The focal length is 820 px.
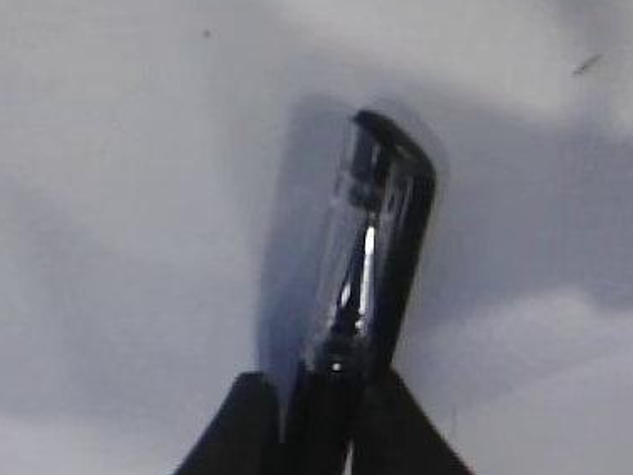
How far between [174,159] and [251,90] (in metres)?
0.014

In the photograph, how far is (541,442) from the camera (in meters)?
0.125

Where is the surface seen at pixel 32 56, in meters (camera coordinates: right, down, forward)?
(-0.037, -0.024, 0.108)

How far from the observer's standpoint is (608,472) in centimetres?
12.7

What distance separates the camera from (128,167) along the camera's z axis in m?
0.113

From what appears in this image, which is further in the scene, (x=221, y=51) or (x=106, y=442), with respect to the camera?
(x=106, y=442)

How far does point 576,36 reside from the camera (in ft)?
0.340

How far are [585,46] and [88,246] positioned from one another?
0.072 meters

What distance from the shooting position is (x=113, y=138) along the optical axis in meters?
0.112

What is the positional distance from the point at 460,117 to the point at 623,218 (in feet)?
0.087

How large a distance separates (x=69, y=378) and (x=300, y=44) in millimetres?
62

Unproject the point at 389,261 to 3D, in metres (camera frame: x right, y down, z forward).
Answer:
(0.010, 0.003, 0.109)

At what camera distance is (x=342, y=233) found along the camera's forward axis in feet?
0.361

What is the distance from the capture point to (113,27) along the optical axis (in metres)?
0.106

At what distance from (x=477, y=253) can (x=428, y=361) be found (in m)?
0.018

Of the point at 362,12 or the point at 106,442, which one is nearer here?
the point at 362,12

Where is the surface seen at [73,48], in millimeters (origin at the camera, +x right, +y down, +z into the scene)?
(-32, -25, 107)

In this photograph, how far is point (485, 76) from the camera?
0.106 metres

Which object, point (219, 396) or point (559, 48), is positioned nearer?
point (559, 48)

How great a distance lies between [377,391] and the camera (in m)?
0.108
